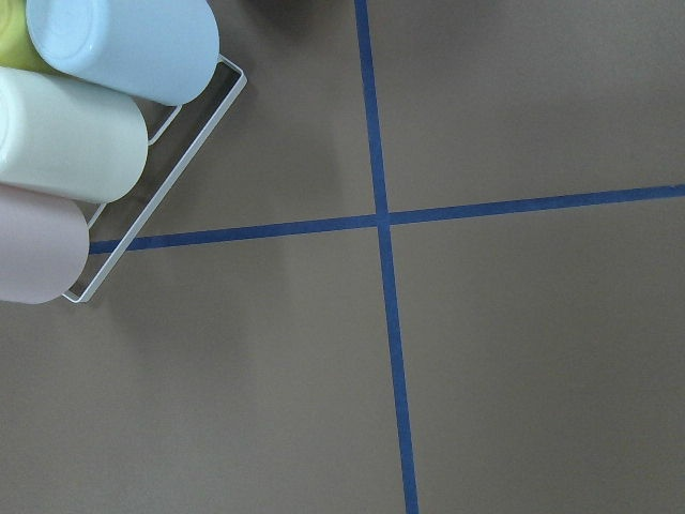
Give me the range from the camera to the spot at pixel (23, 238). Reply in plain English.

About 10.8 inches from the camera.

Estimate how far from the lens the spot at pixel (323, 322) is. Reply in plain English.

15.7 inches from the camera.

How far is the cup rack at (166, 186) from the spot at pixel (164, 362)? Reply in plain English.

About 5.6 inches.

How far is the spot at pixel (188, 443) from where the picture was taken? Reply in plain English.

The spot at pixel (188, 443) sits about 15.7 inches away.

